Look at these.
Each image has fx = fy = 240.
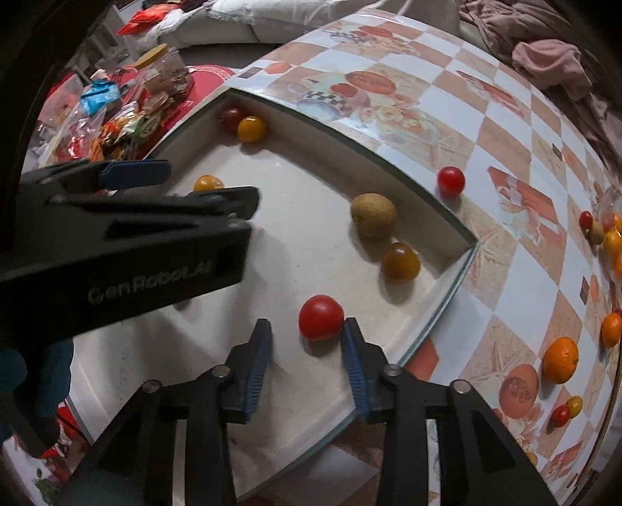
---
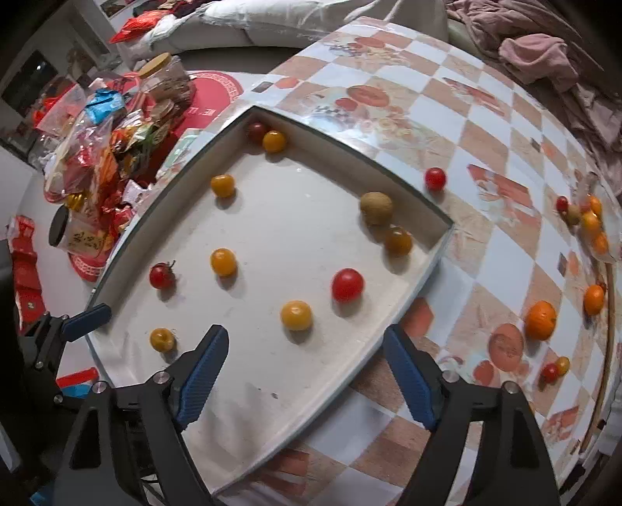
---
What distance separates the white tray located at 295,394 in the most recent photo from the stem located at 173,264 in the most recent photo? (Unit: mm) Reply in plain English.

The direct distance between the white tray located at 295,394 in the most recent photo and the stem located at 173,264 in the most recent photo works out to 152 mm.

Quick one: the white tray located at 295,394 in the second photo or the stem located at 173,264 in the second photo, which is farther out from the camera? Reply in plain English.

Of the stem located at 173,264 in the second photo and the white tray located at 295,394 in the second photo, the more distant from the viewpoint is the stem.

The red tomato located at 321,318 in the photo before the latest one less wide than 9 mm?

Nope

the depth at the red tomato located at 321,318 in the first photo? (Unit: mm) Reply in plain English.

The camera is separated from the red tomato located at 321,318 in the first photo by 111 mm.

